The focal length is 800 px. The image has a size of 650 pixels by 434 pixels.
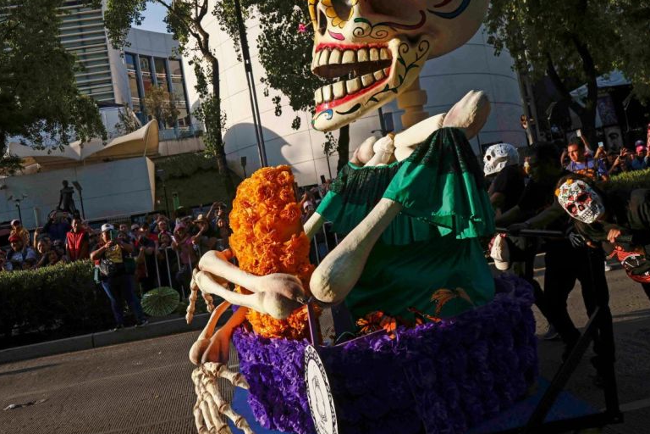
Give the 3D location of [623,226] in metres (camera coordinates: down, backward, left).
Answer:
(0.04, -3.66, -1.34)

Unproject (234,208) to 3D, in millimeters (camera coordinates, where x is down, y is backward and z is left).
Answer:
(-38, -3732, 424)

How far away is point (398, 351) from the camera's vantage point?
3396mm

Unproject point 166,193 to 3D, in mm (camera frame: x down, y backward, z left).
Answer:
(-927, -31519, 6323)

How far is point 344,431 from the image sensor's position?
138 inches

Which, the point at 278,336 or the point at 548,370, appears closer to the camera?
the point at 278,336

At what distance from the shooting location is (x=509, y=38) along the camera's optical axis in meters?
16.2

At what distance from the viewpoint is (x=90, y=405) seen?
6.94 m

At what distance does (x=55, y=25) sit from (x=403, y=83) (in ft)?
70.2

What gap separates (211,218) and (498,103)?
1889 cm

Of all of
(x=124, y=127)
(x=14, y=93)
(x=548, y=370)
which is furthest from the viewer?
(x=124, y=127)

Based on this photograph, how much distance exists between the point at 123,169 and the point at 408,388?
28.7m

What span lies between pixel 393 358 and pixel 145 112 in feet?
198

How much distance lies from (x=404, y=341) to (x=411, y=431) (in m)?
0.41

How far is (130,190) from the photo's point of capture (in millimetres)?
30909

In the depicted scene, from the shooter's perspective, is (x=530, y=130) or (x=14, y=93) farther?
(x=14, y=93)

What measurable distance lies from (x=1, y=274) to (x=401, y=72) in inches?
370

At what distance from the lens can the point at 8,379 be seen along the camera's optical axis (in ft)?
30.7

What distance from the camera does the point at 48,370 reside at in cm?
951

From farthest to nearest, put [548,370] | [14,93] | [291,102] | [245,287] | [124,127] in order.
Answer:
[124,127] > [14,93] > [291,102] > [548,370] > [245,287]

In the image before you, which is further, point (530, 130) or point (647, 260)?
point (530, 130)

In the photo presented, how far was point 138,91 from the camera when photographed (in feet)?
208

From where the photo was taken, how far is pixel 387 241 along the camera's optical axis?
376 centimetres
